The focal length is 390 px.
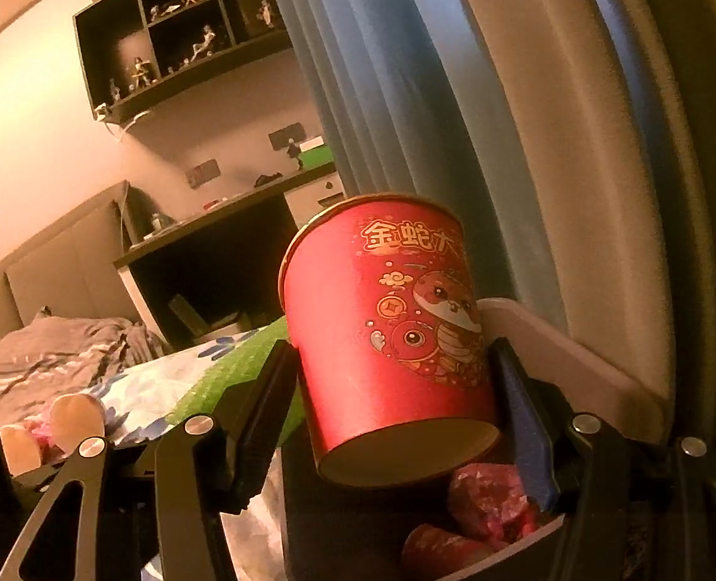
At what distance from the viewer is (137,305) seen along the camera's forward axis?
135.1cm

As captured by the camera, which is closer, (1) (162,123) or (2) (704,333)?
(2) (704,333)

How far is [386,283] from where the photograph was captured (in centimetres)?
11.0

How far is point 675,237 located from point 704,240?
0.86 inches

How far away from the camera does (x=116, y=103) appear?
131.6 cm

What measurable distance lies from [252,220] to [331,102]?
2.402ft

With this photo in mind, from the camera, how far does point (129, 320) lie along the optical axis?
5.087 feet

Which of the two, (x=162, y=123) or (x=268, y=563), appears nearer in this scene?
(x=268, y=563)

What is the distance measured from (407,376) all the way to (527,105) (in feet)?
1.01

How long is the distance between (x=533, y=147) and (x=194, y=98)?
1822mm

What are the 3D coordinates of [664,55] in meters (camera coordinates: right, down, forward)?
(0.173, -0.131, 0.140)

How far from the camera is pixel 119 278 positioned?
5.058 ft

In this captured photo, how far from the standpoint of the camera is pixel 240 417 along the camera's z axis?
85 mm

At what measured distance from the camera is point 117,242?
1.53 m

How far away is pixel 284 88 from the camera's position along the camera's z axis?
1.71m

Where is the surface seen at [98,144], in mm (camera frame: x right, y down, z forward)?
(-1351, -697, 1579)

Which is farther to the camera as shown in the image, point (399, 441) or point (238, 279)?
point (238, 279)
